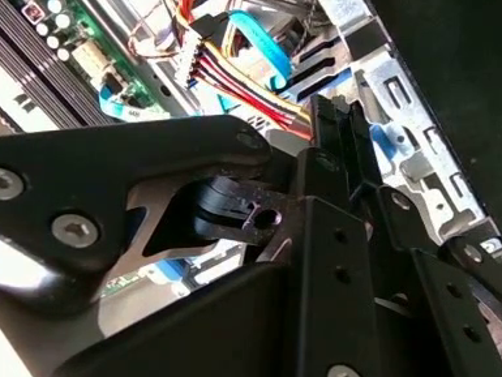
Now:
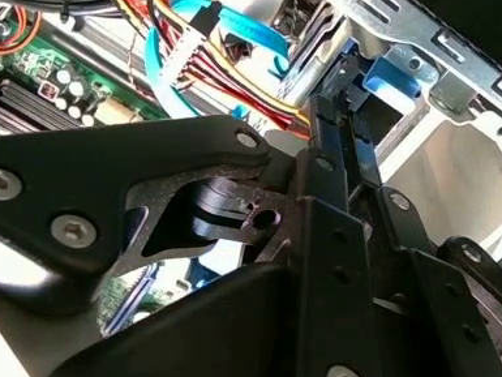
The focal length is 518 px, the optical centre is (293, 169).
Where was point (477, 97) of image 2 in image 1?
[434, 176]
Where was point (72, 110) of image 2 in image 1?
[51, 39]
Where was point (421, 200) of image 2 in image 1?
hidden
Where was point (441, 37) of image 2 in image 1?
[430, 131]
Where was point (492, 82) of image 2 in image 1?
[450, 174]
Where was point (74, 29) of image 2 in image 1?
out of view
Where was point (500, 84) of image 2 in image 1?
[455, 177]
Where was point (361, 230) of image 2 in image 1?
on the gripper
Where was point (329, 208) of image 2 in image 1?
on the gripper
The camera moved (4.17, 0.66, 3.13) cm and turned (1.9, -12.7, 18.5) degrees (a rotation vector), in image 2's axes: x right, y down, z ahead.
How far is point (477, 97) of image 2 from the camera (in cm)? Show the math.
Match in image 1: (434, 176)
Lens distortion: small
Without the rotation = (434, 176) rotated by (-1.9, 12.7, -18.5) degrees = (563, 126)
Disparity in x = 563 − 477 = 86 px
Pixels from centre = 563 − 293 = 270 px
Depth = (focal length × move right − pixels from centre × move ahead) ÷ disparity = (518 × 4.17 − 270 × 3.13) ÷ 86 = (2160.06 − 845.1) ÷ 86 = 1314.96 ÷ 86 = 15.3 cm
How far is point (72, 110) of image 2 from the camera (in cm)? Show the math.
Match in image 1: (51, 39)
Lens distortion: small
Without the rotation = (51, 39) rotated by (-1.9, 12.7, -18.5) degrees = (156, 125)
Disparity in x = 156 − 72 = 84 px
Pixels from centre = 156 − 293 = -137 px
Depth = (focal length × move right − pixels from centre × move ahead) ÷ disparity = (518 × 4.17 − (-137) × 3.13) ÷ 84 = (2160.06 − (-428.81)) ÷ 84 = 2588.87 ÷ 84 = 30.8 cm
